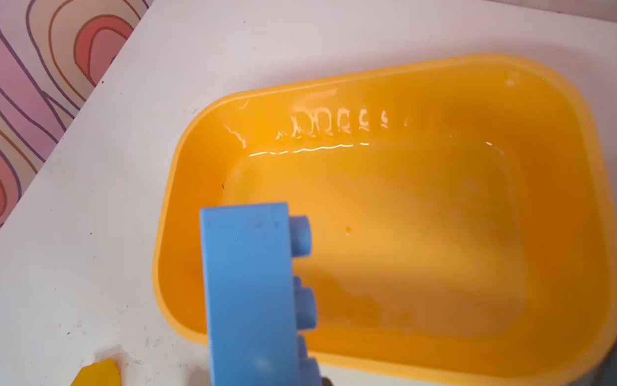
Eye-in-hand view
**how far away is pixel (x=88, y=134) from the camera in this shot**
In camera coordinates, pixel (x=88, y=134) has a depth of 376mm.

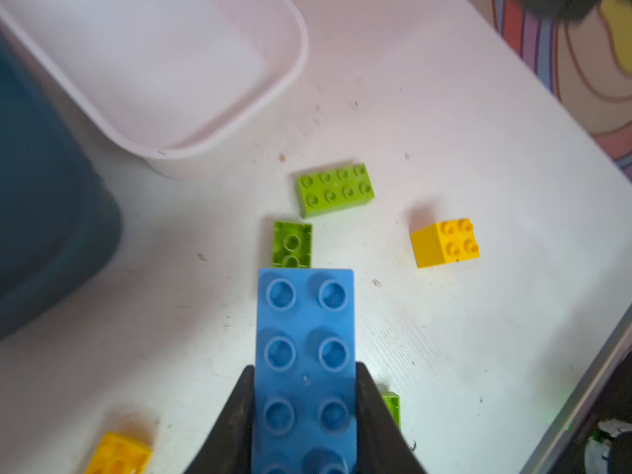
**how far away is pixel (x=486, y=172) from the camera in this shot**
In camera coordinates, pixel (x=486, y=172) has a depth of 294mm.

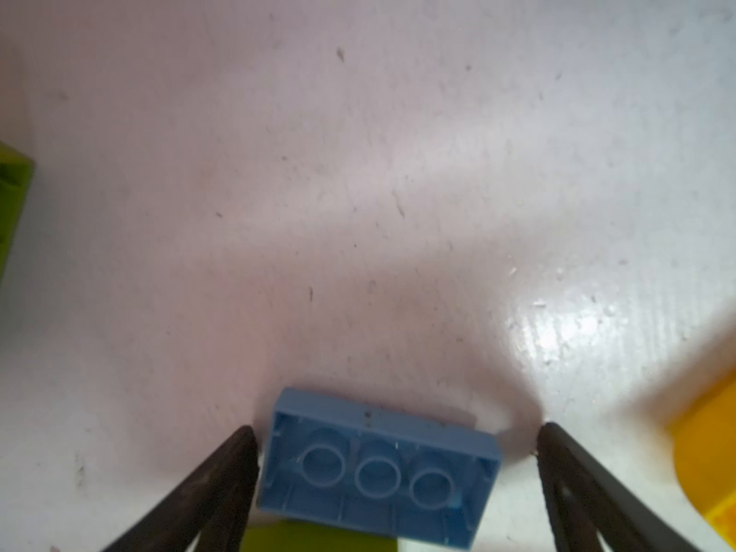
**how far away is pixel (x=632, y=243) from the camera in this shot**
In camera coordinates, pixel (x=632, y=243) has a depth of 79mm.

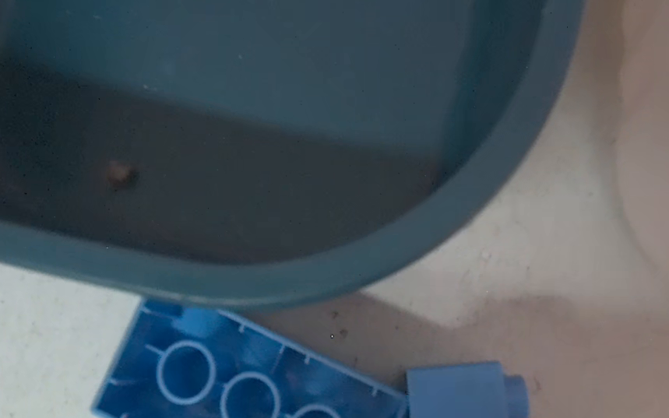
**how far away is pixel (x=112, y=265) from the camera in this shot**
In camera coordinates, pixel (x=112, y=265) has a depth of 78mm.

